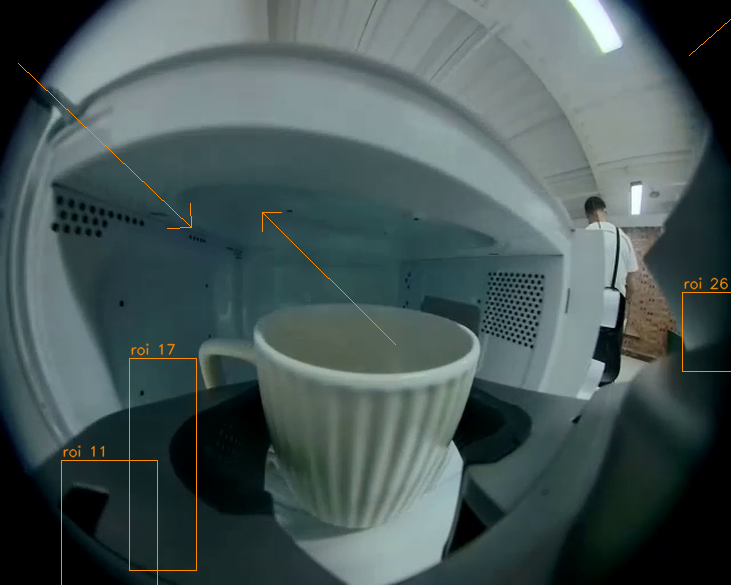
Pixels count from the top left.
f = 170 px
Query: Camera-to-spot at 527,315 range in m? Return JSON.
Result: {"result_m": 0.211}
